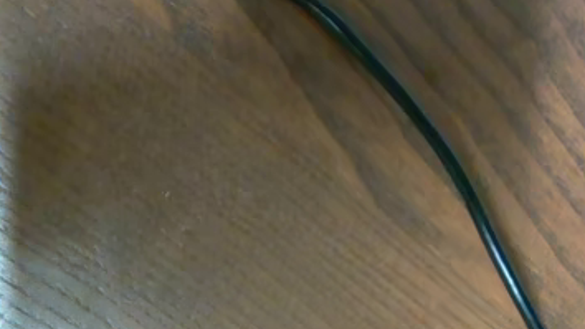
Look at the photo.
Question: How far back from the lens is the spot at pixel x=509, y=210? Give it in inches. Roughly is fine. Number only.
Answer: 7

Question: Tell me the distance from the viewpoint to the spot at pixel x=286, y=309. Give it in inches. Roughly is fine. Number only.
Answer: 6

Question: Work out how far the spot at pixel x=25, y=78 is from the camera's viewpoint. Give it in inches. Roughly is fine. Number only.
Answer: 5

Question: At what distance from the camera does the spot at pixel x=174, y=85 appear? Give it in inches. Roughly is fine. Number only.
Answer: 6

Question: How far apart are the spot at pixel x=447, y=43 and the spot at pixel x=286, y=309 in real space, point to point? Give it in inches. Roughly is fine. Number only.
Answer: 4

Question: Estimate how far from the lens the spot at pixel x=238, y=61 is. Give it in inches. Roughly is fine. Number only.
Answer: 6

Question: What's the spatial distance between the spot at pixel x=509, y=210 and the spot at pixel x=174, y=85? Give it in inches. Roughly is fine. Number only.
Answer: 5

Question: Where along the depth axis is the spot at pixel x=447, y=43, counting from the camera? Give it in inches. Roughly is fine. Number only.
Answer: 7

